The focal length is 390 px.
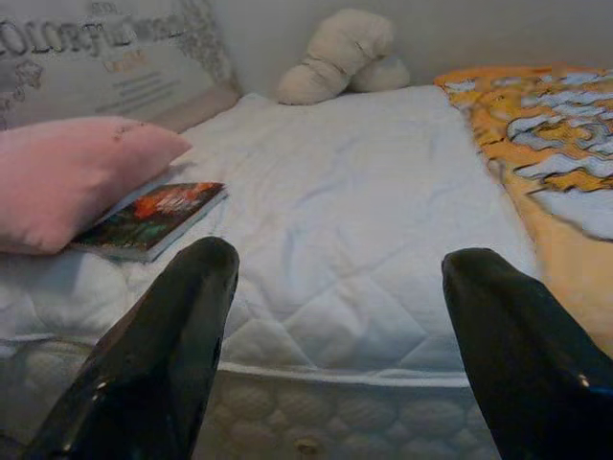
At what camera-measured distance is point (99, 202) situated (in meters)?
0.578

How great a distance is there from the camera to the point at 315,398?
394 mm

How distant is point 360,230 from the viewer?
0.483 metres

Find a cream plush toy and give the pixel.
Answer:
(341,54)

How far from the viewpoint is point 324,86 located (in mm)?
1298

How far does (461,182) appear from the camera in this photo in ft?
1.859

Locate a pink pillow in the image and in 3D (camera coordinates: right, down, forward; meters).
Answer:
(68, 177), at (-0.338, -0.077, 0.547)

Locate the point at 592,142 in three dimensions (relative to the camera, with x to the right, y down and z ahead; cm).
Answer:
(44.6, -14.4, 61.9)

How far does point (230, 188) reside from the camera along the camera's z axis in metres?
0.647

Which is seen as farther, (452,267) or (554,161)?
(554,161)

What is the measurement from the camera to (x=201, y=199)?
60.8 cm

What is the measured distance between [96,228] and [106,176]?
0.269 feet

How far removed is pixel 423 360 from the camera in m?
0.369

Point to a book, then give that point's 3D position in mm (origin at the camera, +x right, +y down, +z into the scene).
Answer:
(153, 218), at (-230, -20, 577)

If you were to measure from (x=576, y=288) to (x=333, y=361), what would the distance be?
23.6 centimetres

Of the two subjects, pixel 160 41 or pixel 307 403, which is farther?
pixel 160 41

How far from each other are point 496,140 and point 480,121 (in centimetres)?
13.2

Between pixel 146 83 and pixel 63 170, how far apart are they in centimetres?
61.9

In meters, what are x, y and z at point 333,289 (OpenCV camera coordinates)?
(0.024, 0.059, 0.408)

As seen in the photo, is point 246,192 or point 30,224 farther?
point 246,192
